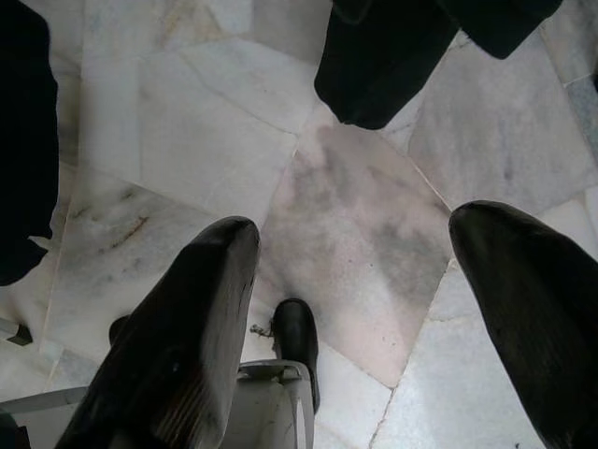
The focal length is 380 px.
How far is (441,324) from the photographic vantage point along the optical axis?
62.3cm

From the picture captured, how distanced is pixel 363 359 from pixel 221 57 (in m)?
0.560

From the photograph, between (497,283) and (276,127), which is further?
(276,127)

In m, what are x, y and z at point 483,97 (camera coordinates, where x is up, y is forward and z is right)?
(0.203, 0.627, 0.303)

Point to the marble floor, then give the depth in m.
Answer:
[355, 214], 0.630 m

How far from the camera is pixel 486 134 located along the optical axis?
2.061 feet

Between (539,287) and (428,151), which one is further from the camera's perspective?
(428,151)

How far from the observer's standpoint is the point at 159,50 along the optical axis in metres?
0.649

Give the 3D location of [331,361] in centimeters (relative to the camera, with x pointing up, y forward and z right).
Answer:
(-23.3, 62.9, 5.1)

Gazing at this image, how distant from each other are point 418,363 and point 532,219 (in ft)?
2.001

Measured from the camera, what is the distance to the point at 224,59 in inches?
25.35

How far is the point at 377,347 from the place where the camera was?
62.6 centimetres

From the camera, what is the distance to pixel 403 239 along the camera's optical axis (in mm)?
628

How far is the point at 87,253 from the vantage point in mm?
644

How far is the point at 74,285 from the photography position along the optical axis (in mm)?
643

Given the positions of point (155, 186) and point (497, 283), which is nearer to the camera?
point (497, 283)

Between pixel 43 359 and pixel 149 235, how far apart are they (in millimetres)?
279

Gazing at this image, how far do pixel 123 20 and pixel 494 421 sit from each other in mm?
921
